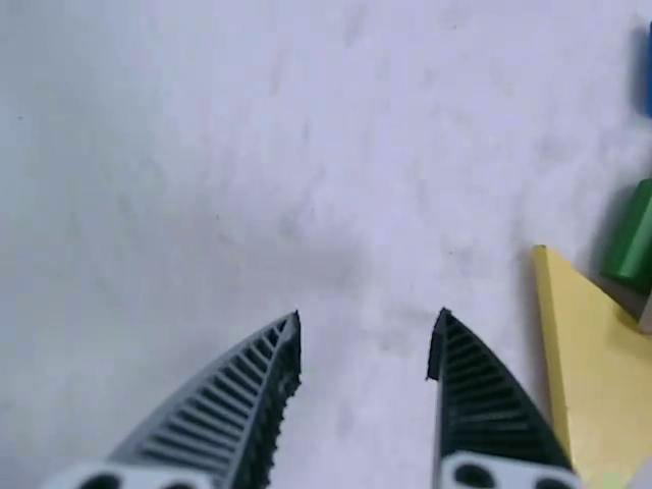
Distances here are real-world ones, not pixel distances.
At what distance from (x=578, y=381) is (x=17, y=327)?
0.17m

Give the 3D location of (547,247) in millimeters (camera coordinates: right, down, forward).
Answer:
(67, 1, 140)

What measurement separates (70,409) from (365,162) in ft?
0.40

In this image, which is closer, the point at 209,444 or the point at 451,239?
the point at 209,444

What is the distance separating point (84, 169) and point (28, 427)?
0.08 meters

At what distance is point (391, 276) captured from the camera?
0.484 feet

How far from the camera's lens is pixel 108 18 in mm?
146

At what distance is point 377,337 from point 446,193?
5.2 centimetres

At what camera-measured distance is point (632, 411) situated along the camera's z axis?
13.8 centimetres

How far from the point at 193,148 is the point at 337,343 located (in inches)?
3.05

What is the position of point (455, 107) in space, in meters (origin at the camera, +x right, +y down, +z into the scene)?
(0.042, -0.044, 0.148)

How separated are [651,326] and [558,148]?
0.197 ft

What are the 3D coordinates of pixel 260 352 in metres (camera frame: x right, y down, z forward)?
(-0.016, 0.026, 0.111)

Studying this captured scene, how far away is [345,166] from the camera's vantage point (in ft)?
0.48

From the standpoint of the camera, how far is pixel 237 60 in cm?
14.7

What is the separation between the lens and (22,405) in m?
0.15

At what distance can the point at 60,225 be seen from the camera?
14.6cm

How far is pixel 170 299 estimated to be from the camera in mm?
146

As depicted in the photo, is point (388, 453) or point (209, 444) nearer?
point (209, 444)

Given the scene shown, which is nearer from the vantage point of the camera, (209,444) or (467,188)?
(209,444)

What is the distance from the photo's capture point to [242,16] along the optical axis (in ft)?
0.48
